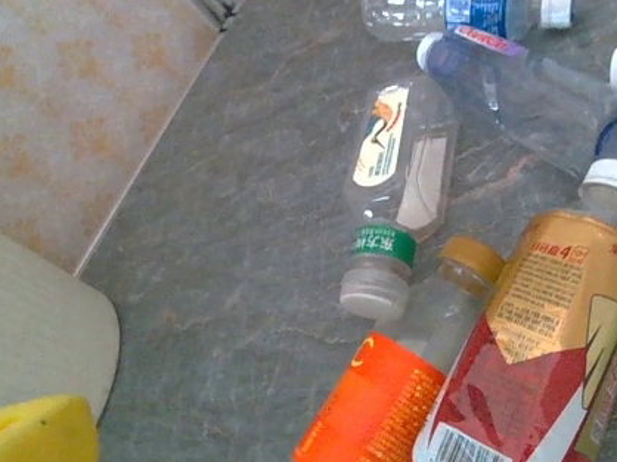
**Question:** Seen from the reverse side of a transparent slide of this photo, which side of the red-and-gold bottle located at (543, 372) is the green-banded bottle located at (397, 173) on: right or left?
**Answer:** Right.

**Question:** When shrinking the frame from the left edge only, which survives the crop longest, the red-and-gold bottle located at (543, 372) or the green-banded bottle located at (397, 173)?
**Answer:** The red-and-gold bottle.

